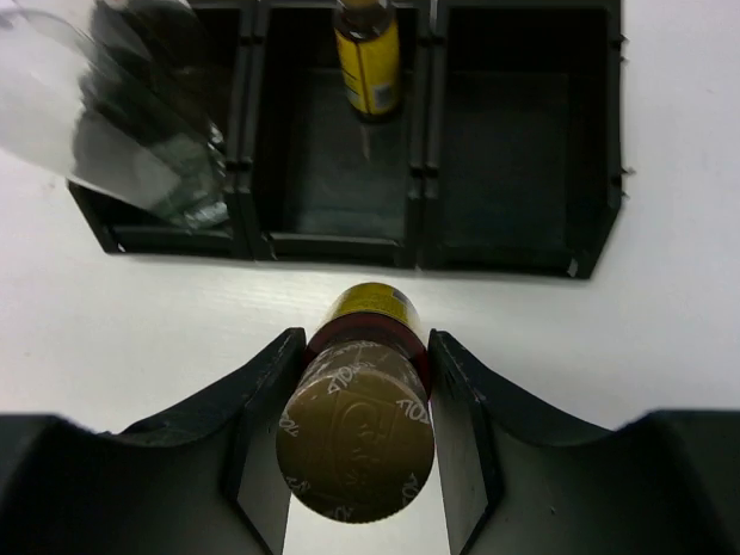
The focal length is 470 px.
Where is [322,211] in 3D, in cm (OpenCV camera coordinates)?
(-3.8, -5.3, 37.7)

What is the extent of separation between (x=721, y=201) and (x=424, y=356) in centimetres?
34.8

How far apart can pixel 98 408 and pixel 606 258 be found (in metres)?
0.417

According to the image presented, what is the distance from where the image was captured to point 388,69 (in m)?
0.315

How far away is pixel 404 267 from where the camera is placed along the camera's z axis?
1.124 ft

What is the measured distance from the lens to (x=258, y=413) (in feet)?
0.291

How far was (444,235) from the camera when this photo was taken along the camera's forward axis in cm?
36.5

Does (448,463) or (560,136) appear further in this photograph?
(560,136)

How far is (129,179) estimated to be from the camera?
11.00 inches

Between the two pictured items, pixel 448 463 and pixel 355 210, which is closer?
pixel 448 463

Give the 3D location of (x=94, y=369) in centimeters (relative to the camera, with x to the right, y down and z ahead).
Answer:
(-22.5, 7.5, 38.0)

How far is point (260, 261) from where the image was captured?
0.379 m

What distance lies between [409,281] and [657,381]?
19.4 centimetres

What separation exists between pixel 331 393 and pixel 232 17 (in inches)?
12.92

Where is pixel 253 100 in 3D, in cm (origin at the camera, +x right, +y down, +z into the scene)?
(-7.7, -11.8, 31.0)

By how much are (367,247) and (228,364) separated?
147 millimetres

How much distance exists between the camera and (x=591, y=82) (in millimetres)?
318

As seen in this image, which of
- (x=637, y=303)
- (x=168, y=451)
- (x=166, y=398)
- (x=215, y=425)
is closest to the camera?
(x=168, y=451)

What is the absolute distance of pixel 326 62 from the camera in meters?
0.378

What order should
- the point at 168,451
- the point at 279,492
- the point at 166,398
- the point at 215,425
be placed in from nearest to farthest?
the point at 168,451 → the point at 215,425 → the point at 279,492 → the point at 166,398

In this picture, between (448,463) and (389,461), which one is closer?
(389,461)

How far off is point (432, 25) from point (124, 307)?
319 mm

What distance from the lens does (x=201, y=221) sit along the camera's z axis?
349mm
